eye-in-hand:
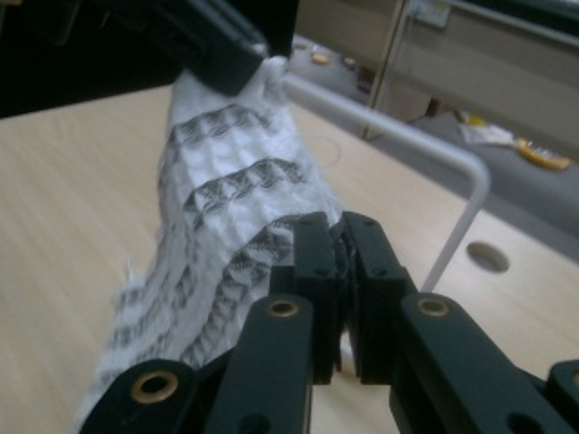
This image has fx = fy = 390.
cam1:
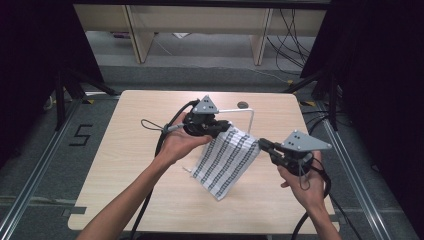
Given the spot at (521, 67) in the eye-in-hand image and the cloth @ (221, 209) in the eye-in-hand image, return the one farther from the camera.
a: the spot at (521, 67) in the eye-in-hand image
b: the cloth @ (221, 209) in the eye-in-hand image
a: the spot at (521, 67) in the eye-in-hand image
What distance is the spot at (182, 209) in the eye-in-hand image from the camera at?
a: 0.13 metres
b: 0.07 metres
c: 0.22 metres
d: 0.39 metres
a: 0.13 metres
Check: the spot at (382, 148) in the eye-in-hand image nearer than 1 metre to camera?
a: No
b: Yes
a: No
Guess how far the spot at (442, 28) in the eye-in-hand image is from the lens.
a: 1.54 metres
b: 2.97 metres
a: 1.54 metres
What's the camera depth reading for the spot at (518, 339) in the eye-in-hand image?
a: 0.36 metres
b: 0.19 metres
a: 0.36 metres
